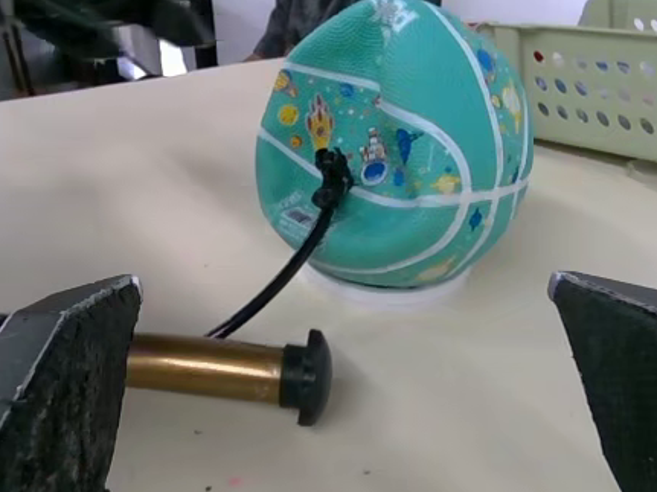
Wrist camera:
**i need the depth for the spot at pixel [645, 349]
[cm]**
7.8 centimeters

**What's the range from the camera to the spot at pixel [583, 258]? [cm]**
41.2 centimeters

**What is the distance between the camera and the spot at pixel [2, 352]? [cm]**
6.5 centimeters

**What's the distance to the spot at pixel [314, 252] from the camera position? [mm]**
346 millimeters

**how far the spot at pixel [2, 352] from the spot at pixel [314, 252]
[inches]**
11.1 inches

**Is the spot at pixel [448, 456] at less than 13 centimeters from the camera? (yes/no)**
no

